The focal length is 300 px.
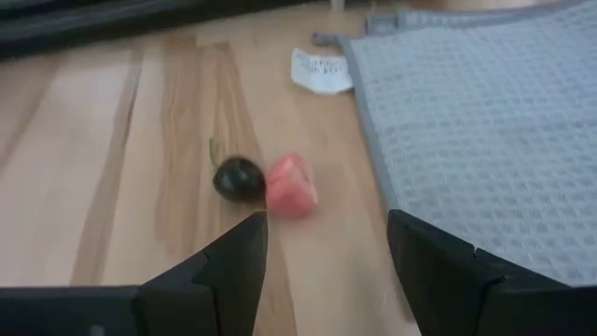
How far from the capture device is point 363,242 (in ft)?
0.474

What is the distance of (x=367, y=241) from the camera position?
0.144 metres

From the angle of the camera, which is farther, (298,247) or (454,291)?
(298,247)

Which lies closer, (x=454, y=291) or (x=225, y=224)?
(x=454, y=291)

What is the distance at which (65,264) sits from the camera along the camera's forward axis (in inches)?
6.01

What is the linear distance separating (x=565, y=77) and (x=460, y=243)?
0.545 feet

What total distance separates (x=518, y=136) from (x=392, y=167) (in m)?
0.069

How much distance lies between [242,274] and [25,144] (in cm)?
21.6

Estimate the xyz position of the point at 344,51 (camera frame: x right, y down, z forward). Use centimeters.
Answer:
(3.2, -8.1, 21.0)

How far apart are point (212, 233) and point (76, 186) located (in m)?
0.095

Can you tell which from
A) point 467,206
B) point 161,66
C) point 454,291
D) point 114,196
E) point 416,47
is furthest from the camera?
point 161,66

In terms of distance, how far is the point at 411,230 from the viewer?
8.7 centimetres

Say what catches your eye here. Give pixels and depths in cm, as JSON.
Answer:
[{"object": "dark cherry", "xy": [240, 177], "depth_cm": 14.8}, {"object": "grey mat", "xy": [485, 132], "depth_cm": 16.1}]

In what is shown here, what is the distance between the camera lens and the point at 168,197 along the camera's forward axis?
16.8 centimetres

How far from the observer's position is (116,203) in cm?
16.9

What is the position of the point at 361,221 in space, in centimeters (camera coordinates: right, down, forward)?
(3.1, 2.6, 15.0)

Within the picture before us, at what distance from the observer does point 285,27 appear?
9.60 inches

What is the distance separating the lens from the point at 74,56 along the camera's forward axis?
25.2 cm
